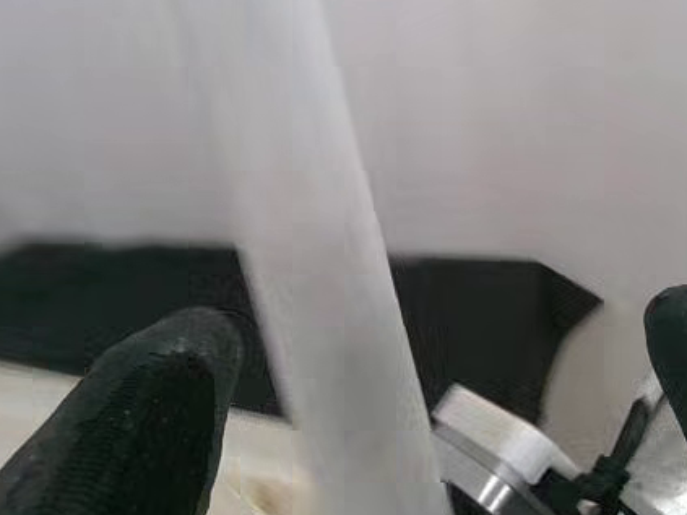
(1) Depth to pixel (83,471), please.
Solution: Around 0.066 m.
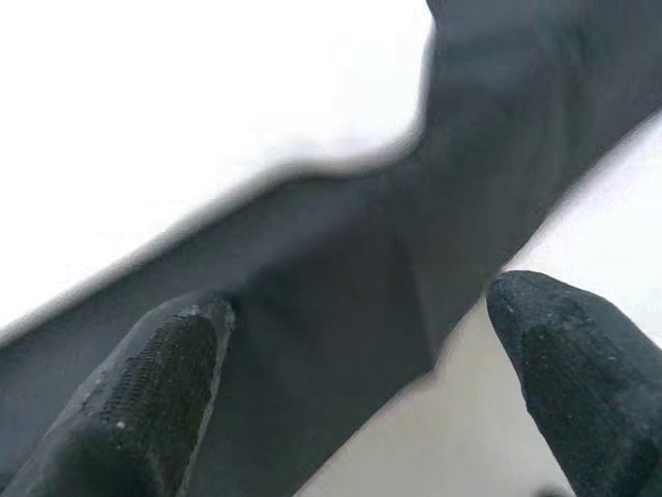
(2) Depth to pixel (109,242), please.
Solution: Around 0.119 m.
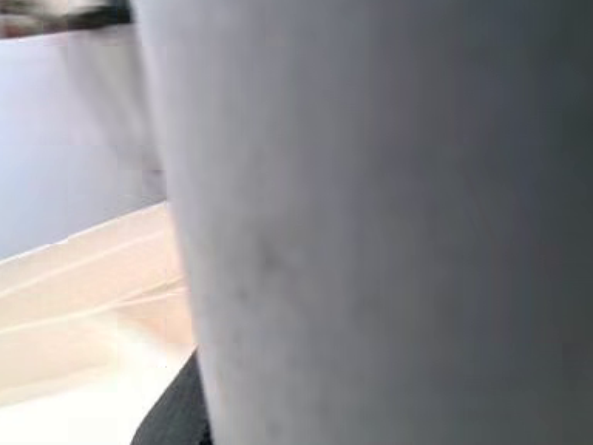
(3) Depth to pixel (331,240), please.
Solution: Around 0.048 m.
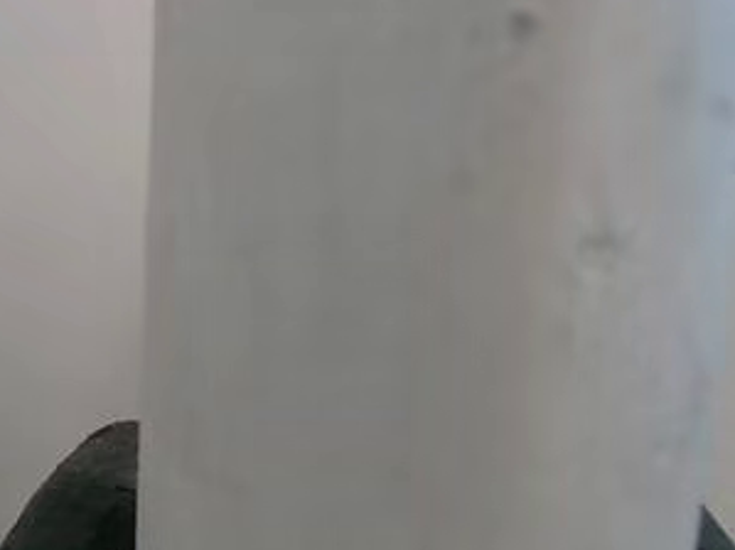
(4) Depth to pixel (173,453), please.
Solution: Around 0.064 m.
